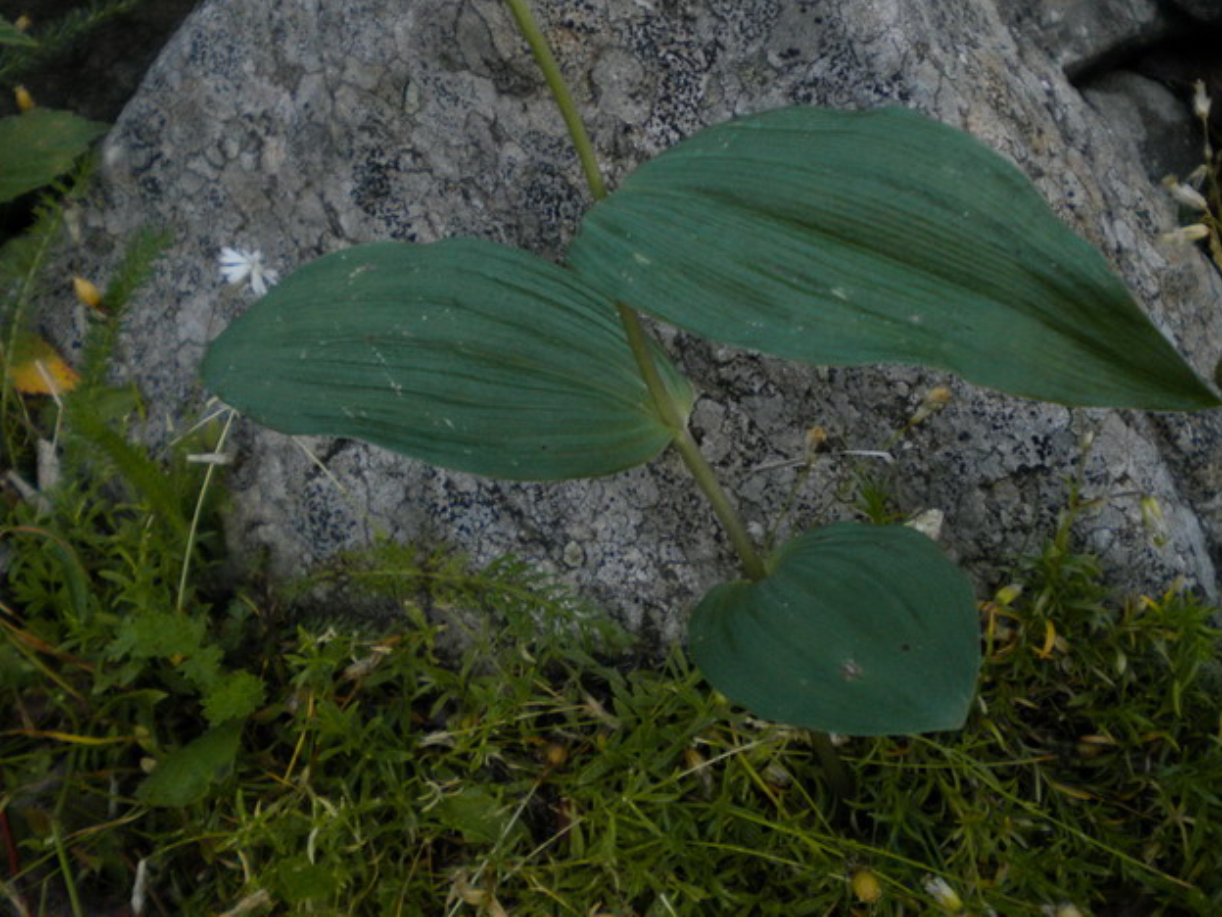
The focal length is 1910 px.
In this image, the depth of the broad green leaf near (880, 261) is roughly thirteen inches.
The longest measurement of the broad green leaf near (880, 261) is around four inches.
